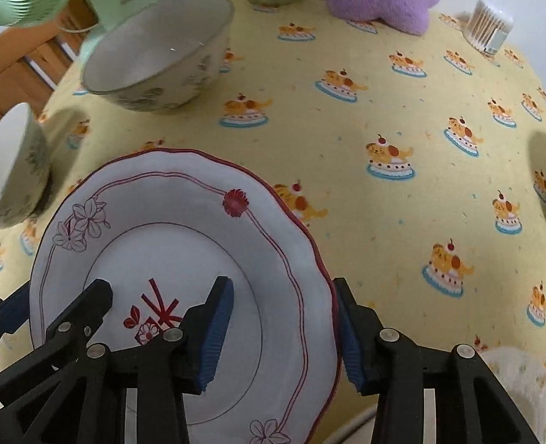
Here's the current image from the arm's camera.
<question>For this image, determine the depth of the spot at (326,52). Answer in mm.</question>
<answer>207 mm</answer>
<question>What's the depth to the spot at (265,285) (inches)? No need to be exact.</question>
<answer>5 in</answer>
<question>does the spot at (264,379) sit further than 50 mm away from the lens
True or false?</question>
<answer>True</answer>
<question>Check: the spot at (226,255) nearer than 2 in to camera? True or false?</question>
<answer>False</answer>
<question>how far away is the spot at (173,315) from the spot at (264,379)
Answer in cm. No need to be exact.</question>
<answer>6 cm</answer>
